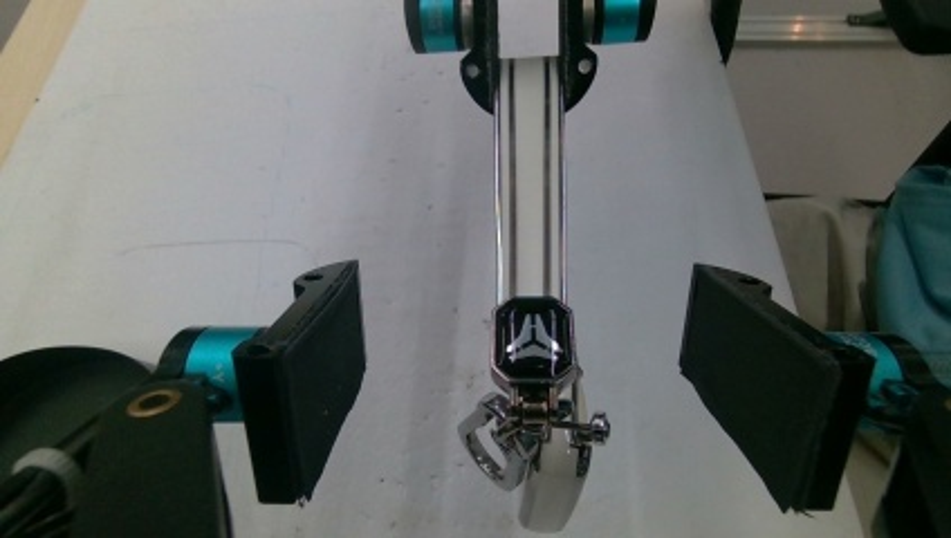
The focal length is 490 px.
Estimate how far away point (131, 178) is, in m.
0.328
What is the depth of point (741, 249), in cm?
27.3
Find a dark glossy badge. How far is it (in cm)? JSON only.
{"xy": [532, 357], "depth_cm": 9.6}
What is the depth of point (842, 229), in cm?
37.5
